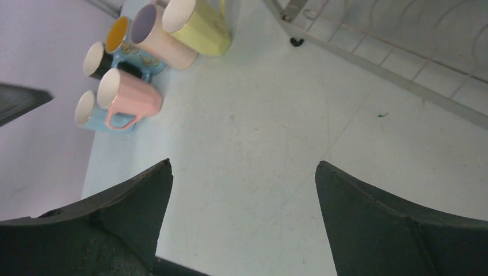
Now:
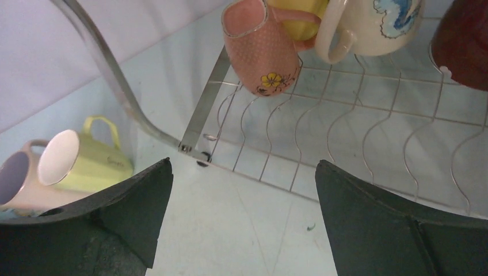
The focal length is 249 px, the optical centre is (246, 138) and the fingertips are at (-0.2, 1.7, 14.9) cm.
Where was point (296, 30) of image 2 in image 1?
out of view
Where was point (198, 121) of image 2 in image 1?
out of view
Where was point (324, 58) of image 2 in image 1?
out of view
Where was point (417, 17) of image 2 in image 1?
out of view
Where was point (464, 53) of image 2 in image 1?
out of view
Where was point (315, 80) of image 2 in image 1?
out of view
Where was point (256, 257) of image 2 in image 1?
[322, 129]
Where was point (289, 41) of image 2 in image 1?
out of view
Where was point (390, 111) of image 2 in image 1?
out of view
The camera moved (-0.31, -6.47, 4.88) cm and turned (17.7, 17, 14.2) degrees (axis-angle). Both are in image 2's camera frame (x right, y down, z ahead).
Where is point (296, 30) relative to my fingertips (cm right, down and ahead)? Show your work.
In image 1: out of view, so can't triangulate
Depth by eye ≈ 29.0 cm
Right of the camera = (x − centre x) × depth / focal length = (296 − 246) × 29.0 / 249 = 5.8 cm
Down from the camera = (y − centre y) × depth / focal length = (30 − 138) × 29.0 / 249 = -12.6 cm
From the fingertips = (right, down, depth) − fingertips = (5.8, -12.6, 29.0) − (-0.2, 1.7, 14.9) = (6.0, -14.3, 14.1) cm
Between the fingers? no
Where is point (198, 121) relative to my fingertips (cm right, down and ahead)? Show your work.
In image 1: out of view, so can't triangulate
Depth by eye ≈ 34.0 cm
Right of the camera = (x − centre x) × depth / focal length = (198 − 246) × 34.0 / 249 = -6.6 cm
Down from the camera = (y − centre y) × depth / focal length = (121 − 138) × 34.0 / 249 = -2.3 cm
From the fingertips = (right, down, depth) − fingertips = (-6.6, -2.3, 34.0) − (-0.2, 1.7, 14.9) = (-6.4, -4.0, 19.1) cm
Between the fingers? no
